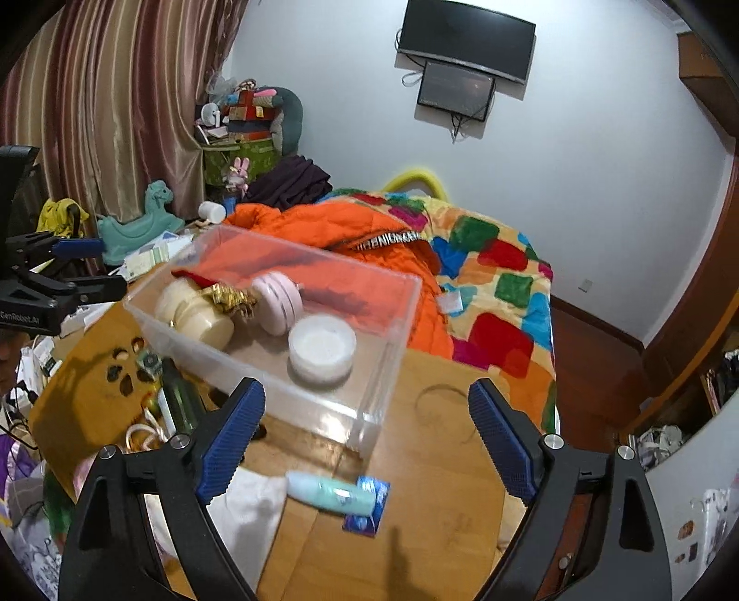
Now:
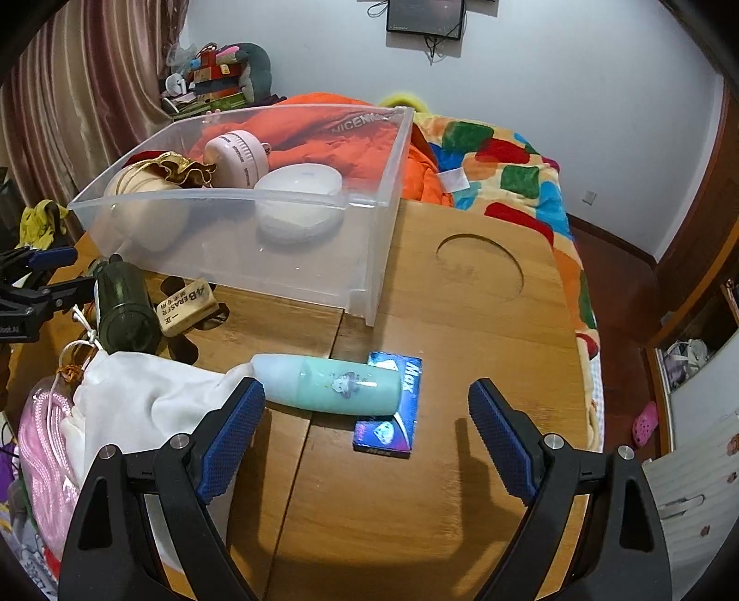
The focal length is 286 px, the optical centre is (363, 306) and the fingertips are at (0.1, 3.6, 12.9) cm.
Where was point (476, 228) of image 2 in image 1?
[452, 379]
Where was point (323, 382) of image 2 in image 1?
[330, 495]
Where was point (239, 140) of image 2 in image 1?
[279, 287]
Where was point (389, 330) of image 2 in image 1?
[373, 460]
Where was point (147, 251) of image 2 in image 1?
[194, 361]
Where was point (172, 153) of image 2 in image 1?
[222, 286]
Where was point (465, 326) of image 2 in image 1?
[424, 462]
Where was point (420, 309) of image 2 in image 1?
[396, 445]
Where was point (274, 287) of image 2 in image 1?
[301, 424]
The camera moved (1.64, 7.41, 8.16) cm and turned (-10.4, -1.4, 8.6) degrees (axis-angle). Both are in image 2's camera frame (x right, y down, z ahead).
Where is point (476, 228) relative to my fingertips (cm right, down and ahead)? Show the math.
Same point in image 1: (452, 379)
Lens distortion: too large to triangulate
Depth by eye ≈ 22.0 cm
Right of the camera ≈ 9.5 cm
Down from the camera ≈ -6.6 cm
Offset = (right, down, depth) - fingertips = (9.5, -6.6, 22.0) - (0.1, 3.6, 12.9) = (9.4, -10.2, 9.1) cm
Between the fingers? no
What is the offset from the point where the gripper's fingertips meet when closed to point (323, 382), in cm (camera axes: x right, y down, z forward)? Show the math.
Same point in image 1: (330, 495)
Lens distortion: too large to triangulate
Depth by eye ≈ 11.9 cm
Right of the camera = (x - centre x) * depth / focal length = (323 - 363) * 11.9 / 286 = -1.7 cm
Down from the camera = (y - centre y) * depth / focal length = (382 - 306) * 11.9 / 286 = 3.2 cm
Offset = (right, down, depth) - fingertips = (-1.7, 3.2, 11.9) - (0.1, 3.6, 12.9) = (-1.8, -0.4, -1.0) cm
Between the fingers? yes
